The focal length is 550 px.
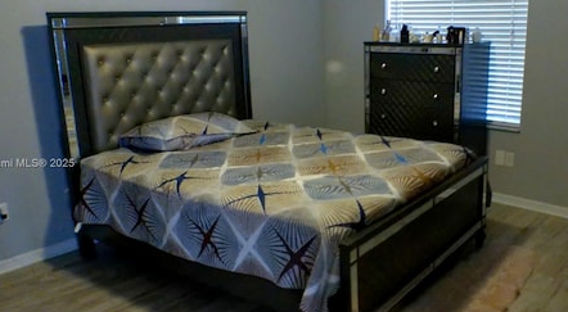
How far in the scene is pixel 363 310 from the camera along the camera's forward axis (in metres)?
2.34

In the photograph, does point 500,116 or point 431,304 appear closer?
point 431,304

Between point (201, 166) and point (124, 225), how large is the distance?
0.54 meters

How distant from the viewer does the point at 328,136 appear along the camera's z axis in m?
3.74

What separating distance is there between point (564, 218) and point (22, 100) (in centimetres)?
367

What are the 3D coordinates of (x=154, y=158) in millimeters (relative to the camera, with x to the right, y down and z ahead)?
(-773, 16, 3362)

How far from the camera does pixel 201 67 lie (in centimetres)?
407

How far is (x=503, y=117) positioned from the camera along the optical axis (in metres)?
4.14

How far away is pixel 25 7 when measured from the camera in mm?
3279

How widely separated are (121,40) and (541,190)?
3.15 meters

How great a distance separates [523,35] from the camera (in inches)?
153

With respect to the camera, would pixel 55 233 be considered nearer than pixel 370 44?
Yes

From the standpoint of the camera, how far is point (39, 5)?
10.9ft

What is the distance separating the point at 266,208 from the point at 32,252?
187 cm

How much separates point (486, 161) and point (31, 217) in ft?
9.27

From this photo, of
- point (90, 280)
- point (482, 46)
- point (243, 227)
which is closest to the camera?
point (243, 227)

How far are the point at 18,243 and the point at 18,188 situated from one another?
347 mm

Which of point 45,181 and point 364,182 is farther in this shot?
point 45,181

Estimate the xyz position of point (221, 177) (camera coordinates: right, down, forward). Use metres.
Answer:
(-0.33, 0.12, 2.92)

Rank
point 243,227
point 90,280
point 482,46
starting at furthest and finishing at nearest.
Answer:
1. point 482,46
2. point 90,280
3. point 243,227

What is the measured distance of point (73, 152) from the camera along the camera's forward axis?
348cm

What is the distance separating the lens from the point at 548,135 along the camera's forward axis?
3.86 m

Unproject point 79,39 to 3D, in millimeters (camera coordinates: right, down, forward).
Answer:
(-1225, -701, 3396)
